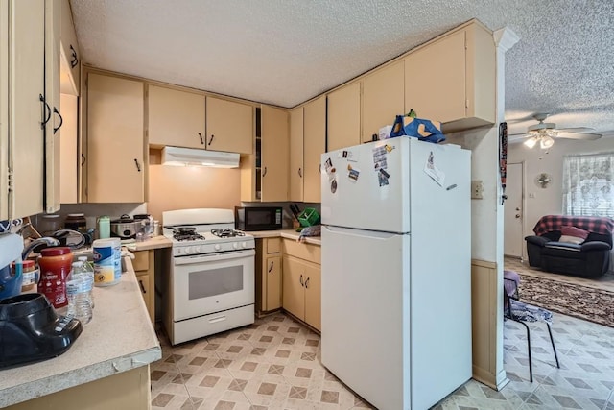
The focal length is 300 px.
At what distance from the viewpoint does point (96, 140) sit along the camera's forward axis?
240 centimetres

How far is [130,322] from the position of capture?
996 mm

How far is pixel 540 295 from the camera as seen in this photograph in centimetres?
376

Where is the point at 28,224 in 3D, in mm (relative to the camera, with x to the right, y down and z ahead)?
(-1701, 117, 1845)

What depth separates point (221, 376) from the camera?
2.09 m

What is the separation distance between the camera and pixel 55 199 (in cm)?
121

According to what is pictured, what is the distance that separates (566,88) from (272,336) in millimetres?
3548

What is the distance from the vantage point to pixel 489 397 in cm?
186

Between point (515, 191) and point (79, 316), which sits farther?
point (515, 191)

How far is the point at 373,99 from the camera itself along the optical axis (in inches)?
94.4

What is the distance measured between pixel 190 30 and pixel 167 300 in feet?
6.89

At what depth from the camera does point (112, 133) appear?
8.07 ft

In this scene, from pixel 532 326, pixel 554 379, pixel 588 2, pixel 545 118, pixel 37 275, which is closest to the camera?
pixel 37 275

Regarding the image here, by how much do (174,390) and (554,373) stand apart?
260 centimetres

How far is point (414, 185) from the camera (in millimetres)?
1606

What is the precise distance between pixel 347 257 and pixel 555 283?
13.3 ft

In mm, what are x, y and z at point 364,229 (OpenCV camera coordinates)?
(339, 148, 1798)

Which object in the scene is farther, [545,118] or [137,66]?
[545,118]

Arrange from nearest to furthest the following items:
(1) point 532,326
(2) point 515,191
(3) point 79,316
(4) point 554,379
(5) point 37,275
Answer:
(3) point 79,316 < (5) point 37,275 < (4) point 554,379 < (1) point 532,326 < (2) point 515,191

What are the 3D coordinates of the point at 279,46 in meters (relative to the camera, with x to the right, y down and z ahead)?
(-0.19, -1.07, 2.05)

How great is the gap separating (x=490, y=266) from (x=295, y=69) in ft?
6.61

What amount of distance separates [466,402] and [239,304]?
1847 millimetres

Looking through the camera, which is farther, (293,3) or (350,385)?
(350,385)
